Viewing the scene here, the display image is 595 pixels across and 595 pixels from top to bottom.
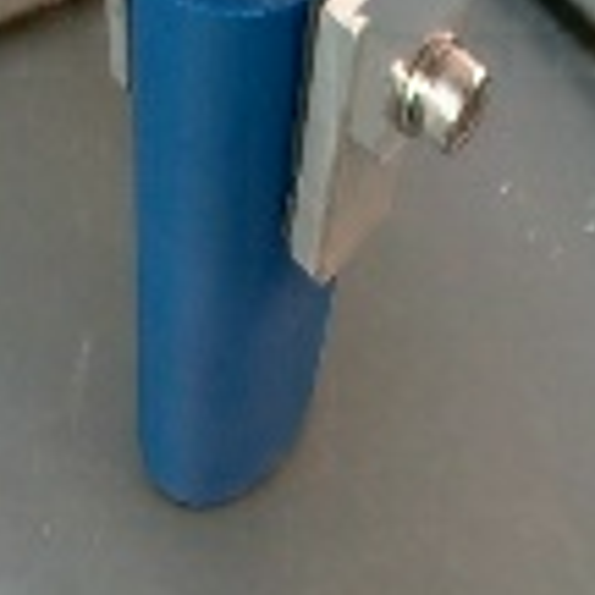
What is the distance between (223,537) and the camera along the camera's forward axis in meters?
0.188

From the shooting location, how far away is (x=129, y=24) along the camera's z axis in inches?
5.78

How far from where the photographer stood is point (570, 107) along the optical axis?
0.271 meters

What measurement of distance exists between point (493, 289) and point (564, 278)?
20 millimetres

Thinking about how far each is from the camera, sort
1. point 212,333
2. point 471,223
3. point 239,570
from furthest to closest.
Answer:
point 471,223 → point 239,570 → point 212,333

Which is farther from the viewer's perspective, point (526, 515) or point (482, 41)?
point (482, 41)

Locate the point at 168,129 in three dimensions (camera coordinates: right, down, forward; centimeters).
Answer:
(-2.1, -2.0, 13.5)

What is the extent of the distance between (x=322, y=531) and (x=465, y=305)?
64 mm

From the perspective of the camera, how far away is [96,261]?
0.722ft

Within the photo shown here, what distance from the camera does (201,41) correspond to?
123 millimetres

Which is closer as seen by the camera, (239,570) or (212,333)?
(212,333)

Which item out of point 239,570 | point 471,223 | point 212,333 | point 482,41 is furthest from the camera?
point 482,41

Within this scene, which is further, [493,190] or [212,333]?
[493,190]

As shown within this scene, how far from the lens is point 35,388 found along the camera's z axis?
0.199 m

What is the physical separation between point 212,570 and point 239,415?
0.027 metres

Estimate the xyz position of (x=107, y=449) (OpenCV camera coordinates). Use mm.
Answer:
(-44, 26, 195)

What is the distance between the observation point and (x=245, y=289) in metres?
0.155

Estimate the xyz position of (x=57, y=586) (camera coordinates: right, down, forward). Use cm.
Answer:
(-5.1, 4.6, 17.8)

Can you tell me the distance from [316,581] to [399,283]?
68mm

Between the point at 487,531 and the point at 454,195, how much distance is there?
78 mm

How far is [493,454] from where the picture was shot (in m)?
0.208

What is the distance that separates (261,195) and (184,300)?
2.4 cm

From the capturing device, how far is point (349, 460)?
0.202m
